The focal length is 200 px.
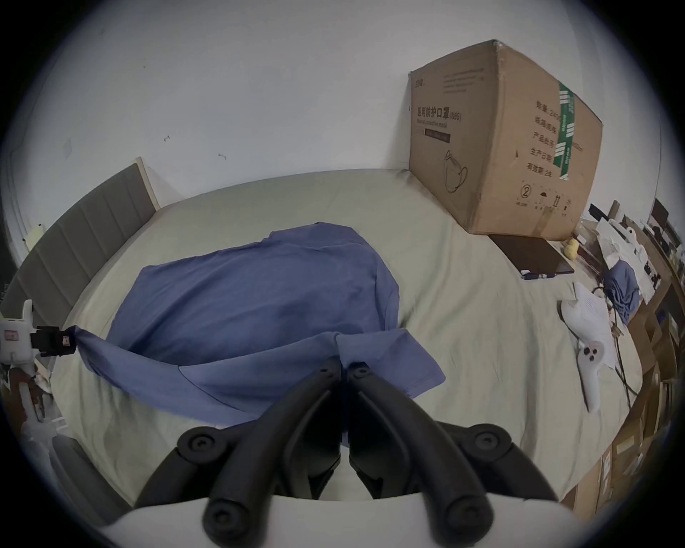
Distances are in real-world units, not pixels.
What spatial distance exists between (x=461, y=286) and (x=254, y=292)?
361mm

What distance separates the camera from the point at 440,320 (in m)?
0.28

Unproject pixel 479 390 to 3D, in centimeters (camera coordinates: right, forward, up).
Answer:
(17.4, 19.2, -14.8)

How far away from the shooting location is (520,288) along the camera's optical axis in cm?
30.2

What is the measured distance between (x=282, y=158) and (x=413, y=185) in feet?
2.03

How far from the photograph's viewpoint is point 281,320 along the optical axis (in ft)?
0.94

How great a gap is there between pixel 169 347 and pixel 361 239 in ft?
1.39

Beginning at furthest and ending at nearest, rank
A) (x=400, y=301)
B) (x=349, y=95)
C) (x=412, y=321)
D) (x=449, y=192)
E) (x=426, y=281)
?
(x=349, y=95) > (x=449, y=192) > (x=426, y=281) > (x=400, y=301) > (x=412, y=321)

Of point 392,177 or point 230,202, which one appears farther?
point 392,177

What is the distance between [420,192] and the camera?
0.65 metres

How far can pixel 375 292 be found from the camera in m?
0.31

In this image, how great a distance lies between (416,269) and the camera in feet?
1.17

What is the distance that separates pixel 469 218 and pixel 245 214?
0.65 meters

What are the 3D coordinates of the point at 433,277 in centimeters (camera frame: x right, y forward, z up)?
(16.3, 33.8, -0.6)

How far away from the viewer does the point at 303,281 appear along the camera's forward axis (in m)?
0.34

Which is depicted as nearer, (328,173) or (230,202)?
(230,202)

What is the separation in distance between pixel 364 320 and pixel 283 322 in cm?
11.8

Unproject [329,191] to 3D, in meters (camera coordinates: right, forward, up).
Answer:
(-0.046, 0.670, 0.291)

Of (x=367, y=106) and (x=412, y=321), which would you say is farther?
(x=367, y=106)

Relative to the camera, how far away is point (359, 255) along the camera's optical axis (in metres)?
0.37

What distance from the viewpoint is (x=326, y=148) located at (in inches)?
32.68

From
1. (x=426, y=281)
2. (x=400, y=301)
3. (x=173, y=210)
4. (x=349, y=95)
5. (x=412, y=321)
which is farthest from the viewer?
(x=173, y=210)

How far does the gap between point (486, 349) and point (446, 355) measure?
0.228ft
